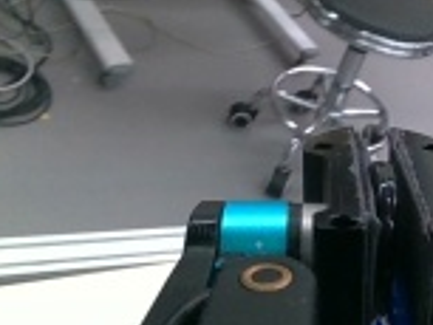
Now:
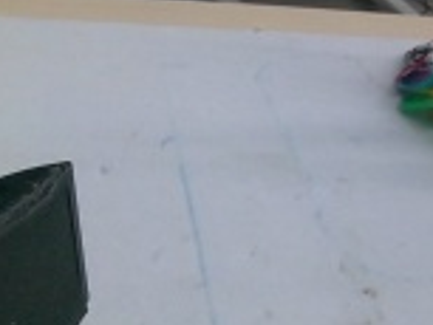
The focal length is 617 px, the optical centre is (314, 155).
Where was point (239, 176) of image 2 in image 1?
out of view
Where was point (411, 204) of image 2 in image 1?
out of view
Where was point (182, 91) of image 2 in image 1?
out of view
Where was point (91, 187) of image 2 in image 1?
out of view
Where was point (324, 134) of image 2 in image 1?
out of view
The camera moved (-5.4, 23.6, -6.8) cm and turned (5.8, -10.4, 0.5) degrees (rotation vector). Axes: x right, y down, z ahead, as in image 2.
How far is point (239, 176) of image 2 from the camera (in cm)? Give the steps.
Match in image 1: out of view, so can't triangulate
Depth by eye ≈ 27.5 cm
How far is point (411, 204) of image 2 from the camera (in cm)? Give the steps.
Match in image 1: out of view, so can't triangulate
Depth by eye ≈ 28.4 cm
